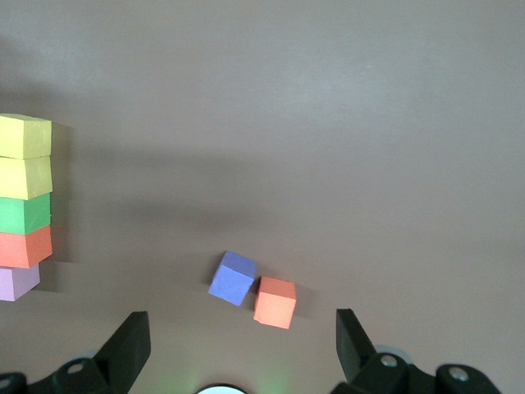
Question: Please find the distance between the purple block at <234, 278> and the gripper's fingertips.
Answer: Looks like 0.371 metres.

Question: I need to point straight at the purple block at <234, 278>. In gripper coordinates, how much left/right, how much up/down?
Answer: Go 0.036 metres left and 0.115 metres down.

